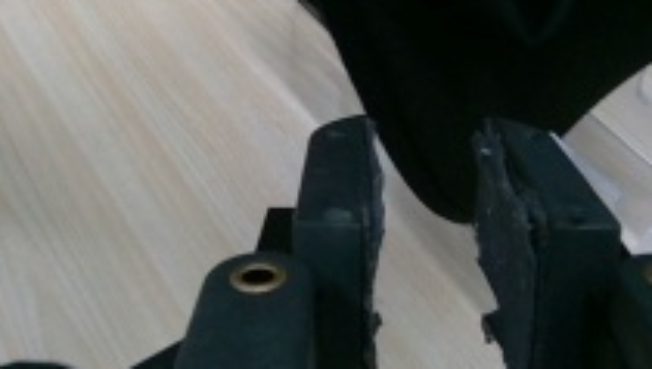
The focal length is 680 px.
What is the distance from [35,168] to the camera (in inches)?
11.24

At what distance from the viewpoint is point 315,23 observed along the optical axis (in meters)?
0.314

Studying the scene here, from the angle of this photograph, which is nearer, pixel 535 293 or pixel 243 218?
pixel 535 293

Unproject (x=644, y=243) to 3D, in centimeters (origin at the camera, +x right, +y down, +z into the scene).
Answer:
(11.9, 2.2, 24.6)

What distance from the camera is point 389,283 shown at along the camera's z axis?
249mm

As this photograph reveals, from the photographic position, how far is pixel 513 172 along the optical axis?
0.289ft

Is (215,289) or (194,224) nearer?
(215,289)

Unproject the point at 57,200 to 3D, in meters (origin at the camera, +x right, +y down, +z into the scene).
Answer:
(-0.107, 0.006, 0.277)

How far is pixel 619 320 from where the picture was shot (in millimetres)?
71

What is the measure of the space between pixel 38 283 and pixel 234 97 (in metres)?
0.106

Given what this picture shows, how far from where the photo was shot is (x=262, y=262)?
7.4cm

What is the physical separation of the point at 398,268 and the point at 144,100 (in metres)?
0.135

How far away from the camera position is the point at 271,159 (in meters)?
0.279

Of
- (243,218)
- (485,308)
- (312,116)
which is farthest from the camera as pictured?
(312,116)

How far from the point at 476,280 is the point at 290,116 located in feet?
0.342

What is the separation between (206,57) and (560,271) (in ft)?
0.843

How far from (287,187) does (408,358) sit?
0.267 ft

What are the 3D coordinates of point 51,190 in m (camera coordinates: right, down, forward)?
(-0.110, 0.002, 0.279)

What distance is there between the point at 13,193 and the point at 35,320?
0.057 m

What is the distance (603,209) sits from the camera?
0.076 meters

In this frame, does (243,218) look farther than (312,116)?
No

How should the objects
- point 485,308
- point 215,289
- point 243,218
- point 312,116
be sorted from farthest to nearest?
point 312,116 → point 243,218 → point 485,308 → point 215,289

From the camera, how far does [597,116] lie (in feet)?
0.898
